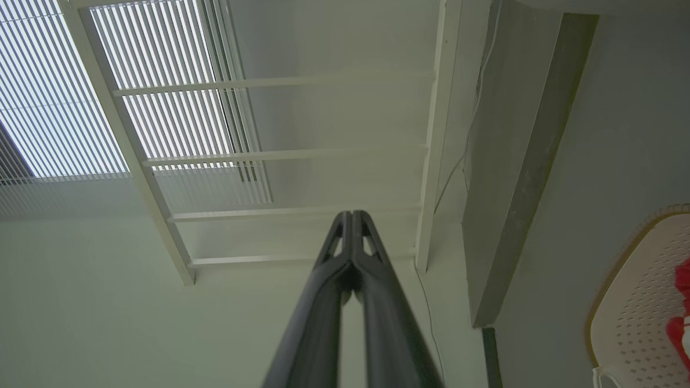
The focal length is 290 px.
Input: Which is closer to where the photo was taken from, point column 646, row 22 or point column 154, row 261?
Output: point column 646, row 22
Input: Depth to point column 50, row 149, please. Round it.
Output: 41 in
Input: Depth to point column 508, row 329, please. Round it.
Output: 35 in
Input: Does point column 591, row 62 lie beyond 50 in of the camera? Write 1 for yes and 0 for no.
Output: 0
